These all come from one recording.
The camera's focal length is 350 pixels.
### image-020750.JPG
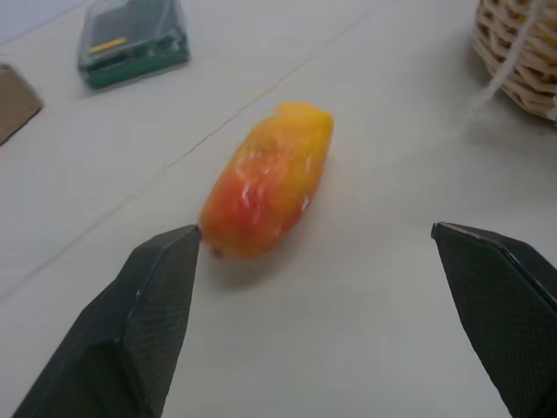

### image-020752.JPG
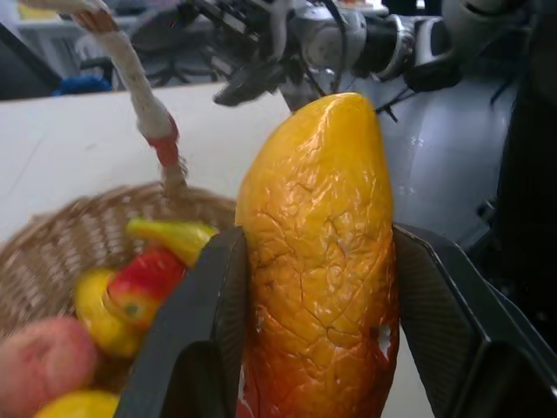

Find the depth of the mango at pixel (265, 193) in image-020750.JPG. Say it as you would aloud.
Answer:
One hundred eighty-one millimetres.
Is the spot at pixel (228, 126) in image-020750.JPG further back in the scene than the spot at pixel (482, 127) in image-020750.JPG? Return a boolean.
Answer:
True
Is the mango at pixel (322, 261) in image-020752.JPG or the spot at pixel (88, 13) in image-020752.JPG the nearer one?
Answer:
The mango at pixel (322, 261) in image-020752.JPG.
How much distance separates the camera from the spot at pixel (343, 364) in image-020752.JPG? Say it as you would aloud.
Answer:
Seventy-two millimetres.
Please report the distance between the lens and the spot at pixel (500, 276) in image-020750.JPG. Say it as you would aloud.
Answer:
Seventy-one millimetres.
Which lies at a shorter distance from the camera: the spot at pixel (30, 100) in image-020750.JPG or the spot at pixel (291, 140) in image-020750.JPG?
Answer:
The spot at pixel (291, 140) in image-020750.JPG.
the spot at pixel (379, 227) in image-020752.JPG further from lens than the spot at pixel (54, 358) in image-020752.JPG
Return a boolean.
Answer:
False
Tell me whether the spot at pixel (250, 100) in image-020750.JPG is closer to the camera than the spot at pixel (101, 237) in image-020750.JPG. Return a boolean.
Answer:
False
